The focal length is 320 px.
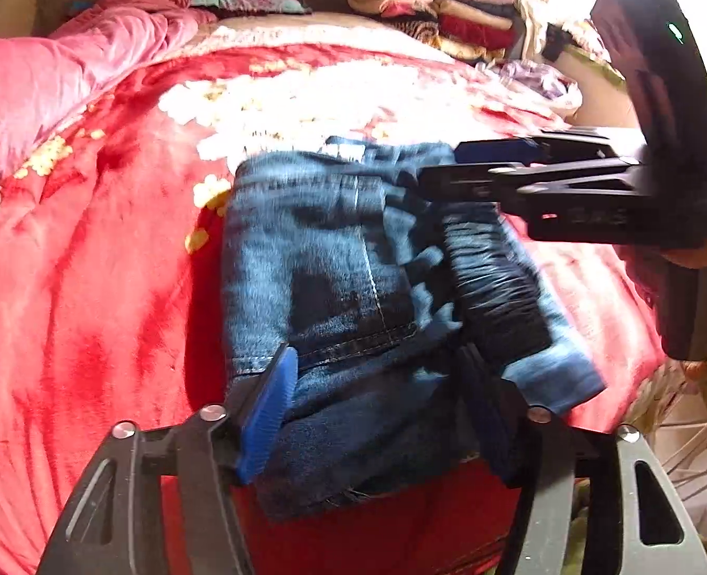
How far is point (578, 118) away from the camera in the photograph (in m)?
1.302

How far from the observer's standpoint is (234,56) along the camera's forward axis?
1.478 ft

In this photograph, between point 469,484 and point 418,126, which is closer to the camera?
point 469,484

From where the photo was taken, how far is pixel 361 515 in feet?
0.378

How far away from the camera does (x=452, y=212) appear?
0.503ft

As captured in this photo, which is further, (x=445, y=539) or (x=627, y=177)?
(x=445, y=539)

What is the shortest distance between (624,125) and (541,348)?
1.805 meters

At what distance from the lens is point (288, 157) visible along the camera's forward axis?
7.18 inches

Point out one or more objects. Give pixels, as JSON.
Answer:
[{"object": "white wire rack", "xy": [690, 452]}, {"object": "red flowered bedspread", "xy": [87, 305]}]

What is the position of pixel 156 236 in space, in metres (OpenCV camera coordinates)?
(-0.124, -0.030, 0.174)

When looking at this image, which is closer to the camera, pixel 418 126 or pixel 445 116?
pixel 418 126

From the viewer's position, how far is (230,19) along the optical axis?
1.002 metres

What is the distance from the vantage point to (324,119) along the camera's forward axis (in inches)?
11.25

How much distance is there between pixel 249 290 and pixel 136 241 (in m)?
0.099

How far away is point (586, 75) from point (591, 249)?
5.943ft

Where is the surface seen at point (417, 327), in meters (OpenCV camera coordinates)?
(0.025, 0.016, 0.123)

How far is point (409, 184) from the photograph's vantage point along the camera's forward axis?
6.62 inches

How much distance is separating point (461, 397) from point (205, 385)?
11.0 cm
